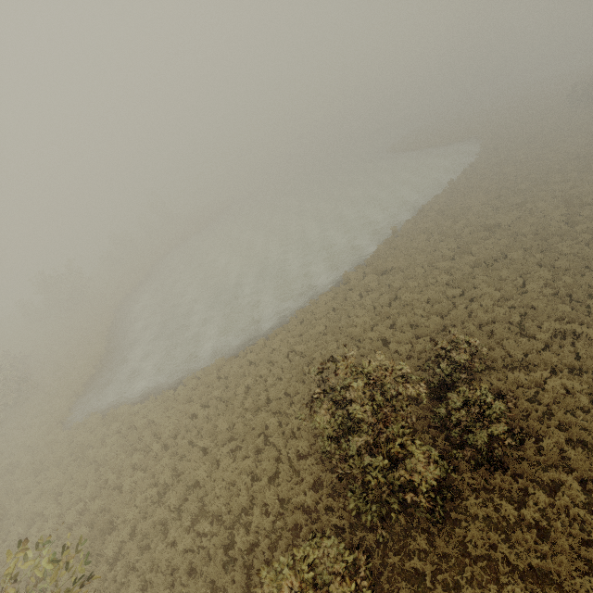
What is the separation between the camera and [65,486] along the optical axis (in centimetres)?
1420

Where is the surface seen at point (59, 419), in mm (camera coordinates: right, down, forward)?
(-15183, 7874, 19016)

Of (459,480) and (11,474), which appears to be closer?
(459,480)

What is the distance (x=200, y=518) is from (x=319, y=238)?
84.8 ft

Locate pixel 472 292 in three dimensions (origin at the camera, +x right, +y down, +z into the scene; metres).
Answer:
(9.39, -0.22, 15.85)

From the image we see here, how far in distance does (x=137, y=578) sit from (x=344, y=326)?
1348 centimetres

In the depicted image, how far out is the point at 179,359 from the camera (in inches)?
832

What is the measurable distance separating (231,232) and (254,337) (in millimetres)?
29921

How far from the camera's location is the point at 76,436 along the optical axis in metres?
17.4

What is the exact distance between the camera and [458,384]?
402 inches

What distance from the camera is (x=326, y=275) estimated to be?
24.0 meters

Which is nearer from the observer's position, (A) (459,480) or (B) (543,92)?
(A) (459,480)

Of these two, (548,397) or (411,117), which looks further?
(411,117)

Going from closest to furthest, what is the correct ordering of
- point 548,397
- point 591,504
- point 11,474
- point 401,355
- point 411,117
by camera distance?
1. point 591,504
2. point 548,397
3. point 401,355
4. point 11,474
5. point 411,117

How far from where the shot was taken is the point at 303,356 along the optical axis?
658 inches

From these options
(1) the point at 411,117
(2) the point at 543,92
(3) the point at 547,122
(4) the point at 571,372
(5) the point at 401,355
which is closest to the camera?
(4) the point at 571,372

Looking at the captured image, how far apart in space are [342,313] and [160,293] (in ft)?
78.1

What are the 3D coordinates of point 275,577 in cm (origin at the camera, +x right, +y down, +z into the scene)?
(-47, 634, 668)
